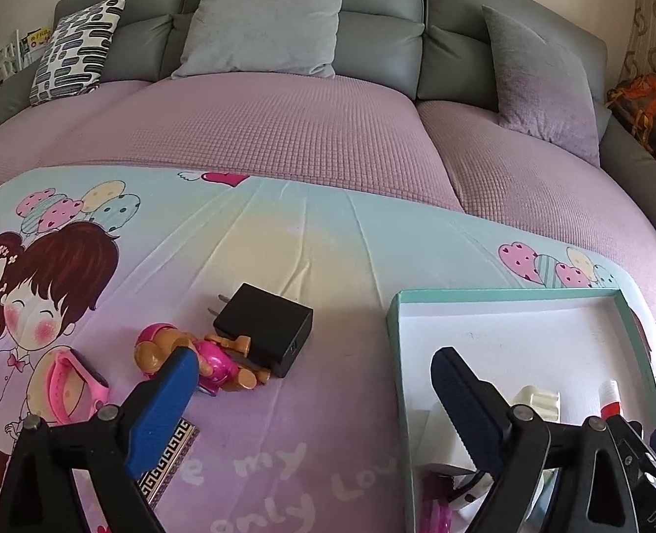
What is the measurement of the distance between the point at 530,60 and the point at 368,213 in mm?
730

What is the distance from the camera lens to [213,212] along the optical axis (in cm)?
26.5

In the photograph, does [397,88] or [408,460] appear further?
[397,88]

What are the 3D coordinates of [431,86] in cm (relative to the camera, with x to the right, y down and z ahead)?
(29.6, -50.5, 70.9)

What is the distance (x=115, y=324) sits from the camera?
17.9 centimetres

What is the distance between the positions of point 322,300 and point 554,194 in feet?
1.484

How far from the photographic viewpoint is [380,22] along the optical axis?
634mm

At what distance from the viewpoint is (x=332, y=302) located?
219 mm

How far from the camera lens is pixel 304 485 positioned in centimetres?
13.8

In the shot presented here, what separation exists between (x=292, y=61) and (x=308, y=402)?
27.15 inches

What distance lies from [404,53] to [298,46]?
309 mm

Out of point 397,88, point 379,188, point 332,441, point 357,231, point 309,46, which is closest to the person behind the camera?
point 332,441

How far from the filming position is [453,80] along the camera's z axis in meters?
0.671

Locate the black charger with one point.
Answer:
(265,328)

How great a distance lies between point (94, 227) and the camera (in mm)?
233

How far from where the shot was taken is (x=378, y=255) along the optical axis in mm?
253

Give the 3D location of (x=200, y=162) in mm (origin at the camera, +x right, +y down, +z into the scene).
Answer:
(-161, -134, 346)

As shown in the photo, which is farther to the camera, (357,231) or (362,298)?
(357,231)
